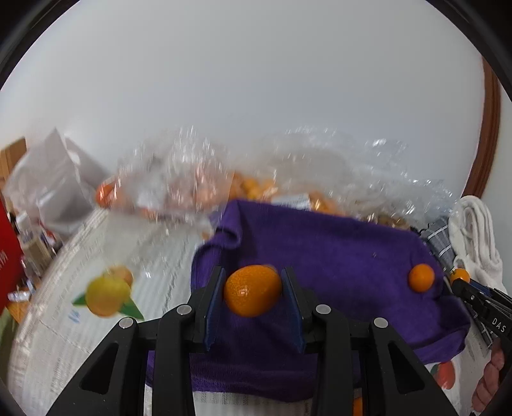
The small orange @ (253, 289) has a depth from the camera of 10 centimetres.
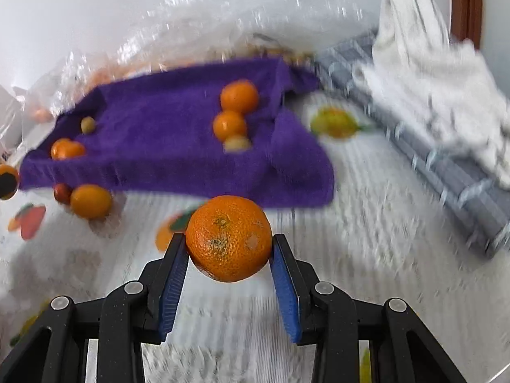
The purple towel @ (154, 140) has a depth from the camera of 28 centimetres.
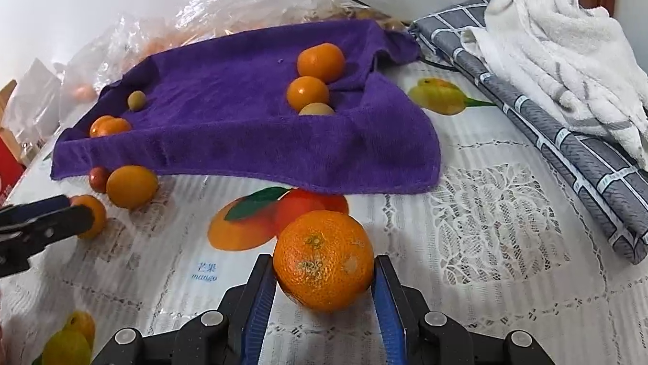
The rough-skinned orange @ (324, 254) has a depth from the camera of 10 centimetres.
